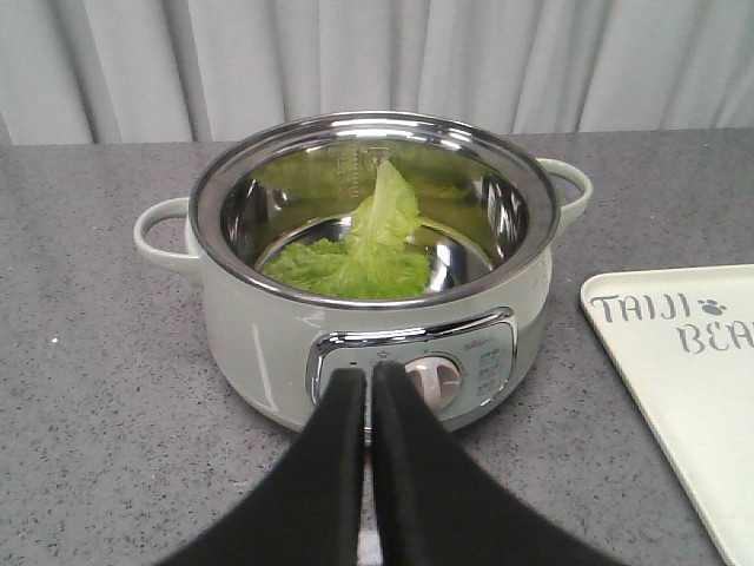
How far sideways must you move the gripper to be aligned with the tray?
0.248 m right
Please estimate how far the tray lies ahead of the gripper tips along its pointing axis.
approx. 0.298 m
